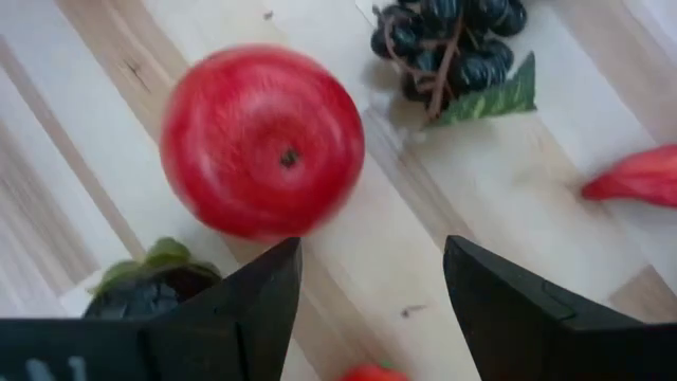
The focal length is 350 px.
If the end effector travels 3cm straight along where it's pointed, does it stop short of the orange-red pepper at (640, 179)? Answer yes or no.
Yes.
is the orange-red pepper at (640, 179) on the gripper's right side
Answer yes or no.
Yes.
